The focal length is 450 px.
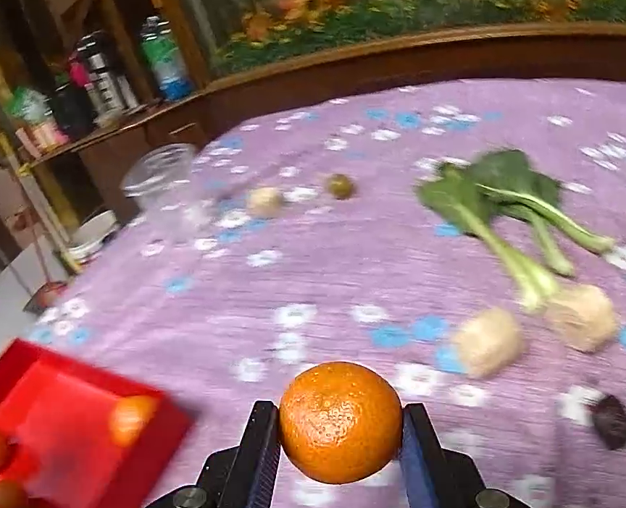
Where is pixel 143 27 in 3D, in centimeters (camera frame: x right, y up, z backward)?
(-58.2, 78.7, -131.0)

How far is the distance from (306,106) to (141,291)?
108.6cm

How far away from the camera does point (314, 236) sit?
376 millimetres

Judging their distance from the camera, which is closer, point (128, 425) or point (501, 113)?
point (128, 425)

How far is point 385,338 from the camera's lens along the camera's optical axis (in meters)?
0.255

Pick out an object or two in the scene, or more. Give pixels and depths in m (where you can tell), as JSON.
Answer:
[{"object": "clear cup", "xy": [156, 172]}, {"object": "dark plum", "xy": [611, 420], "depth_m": 0.153}, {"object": "small green fruit", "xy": [339, 184], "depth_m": 0.408}, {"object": "red tray", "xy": [51, 378], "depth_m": 0.329}, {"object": "pale ball", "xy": [264, 200], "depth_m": 0.421}]

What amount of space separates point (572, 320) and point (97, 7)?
7.017ft

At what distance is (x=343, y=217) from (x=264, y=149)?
0.242 metres

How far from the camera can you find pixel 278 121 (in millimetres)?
661

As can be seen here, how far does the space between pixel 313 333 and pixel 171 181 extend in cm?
22.5

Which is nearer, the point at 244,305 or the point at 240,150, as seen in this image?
the point at 244,305

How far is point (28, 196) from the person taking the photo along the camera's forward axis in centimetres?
188.9

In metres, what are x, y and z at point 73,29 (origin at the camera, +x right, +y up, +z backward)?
(-1.139, 1.096, -1.701)

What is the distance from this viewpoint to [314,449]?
0.103m

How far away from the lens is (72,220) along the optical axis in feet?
6.626

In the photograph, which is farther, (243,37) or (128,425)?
(243,37)

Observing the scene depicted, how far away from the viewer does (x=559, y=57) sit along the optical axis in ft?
3.191

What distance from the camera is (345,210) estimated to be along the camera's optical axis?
39.5 cm
